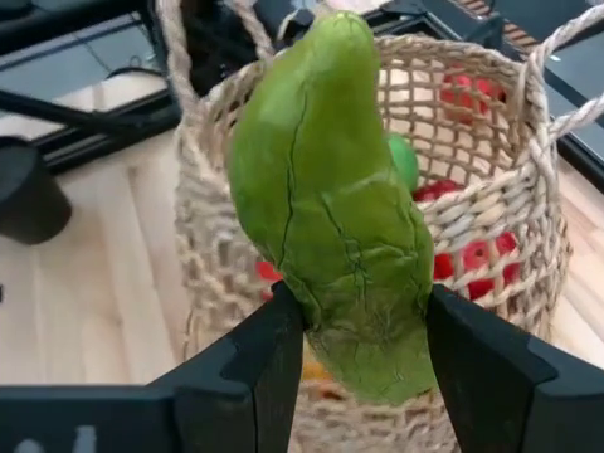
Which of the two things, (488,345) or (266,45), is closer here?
(488,345)

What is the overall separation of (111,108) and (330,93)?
2.294ft

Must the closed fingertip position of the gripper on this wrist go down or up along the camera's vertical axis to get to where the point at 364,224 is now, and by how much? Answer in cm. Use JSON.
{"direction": "up", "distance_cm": 1.9}

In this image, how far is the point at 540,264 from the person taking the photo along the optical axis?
23.8 cm

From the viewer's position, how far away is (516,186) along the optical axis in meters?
0.217

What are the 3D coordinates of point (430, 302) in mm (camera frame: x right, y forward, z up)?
(32, 99, -19)

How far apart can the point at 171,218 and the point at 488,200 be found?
430mm

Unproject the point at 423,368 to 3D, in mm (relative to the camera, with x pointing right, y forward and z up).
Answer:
(36, 117, -41)

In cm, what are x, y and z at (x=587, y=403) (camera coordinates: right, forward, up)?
(3.5, 4.7, -2.2)

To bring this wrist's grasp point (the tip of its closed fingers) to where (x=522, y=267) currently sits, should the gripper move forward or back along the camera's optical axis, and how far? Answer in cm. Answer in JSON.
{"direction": "forward", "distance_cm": 12.3}

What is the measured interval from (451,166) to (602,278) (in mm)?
201

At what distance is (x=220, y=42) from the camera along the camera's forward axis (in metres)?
0.445

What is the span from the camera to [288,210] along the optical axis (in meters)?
0.087

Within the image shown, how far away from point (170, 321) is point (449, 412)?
0.423m

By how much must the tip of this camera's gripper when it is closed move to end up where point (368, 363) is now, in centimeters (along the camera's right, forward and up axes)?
(0.0, 0.4, -1.9)

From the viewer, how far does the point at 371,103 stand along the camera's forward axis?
79mm

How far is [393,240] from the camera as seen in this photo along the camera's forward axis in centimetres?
9.0

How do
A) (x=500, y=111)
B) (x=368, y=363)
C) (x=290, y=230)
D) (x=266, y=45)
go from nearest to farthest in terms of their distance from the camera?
1. (x=290, y=230)
2. (x=368, y=363)
3. (x=500, y=111)
4. (x=266, y=45)

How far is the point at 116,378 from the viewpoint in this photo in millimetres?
442

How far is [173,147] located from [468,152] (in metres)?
0.421

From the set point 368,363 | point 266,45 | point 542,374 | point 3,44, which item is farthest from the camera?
point 3,44

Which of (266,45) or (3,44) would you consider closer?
(266,45)

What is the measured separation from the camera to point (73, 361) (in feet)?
1.508

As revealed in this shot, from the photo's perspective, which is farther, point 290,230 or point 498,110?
point 498,110

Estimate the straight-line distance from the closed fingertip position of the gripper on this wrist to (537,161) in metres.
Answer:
0.169

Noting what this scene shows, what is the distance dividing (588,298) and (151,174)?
1.861 ft

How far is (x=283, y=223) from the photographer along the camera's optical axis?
88 mm
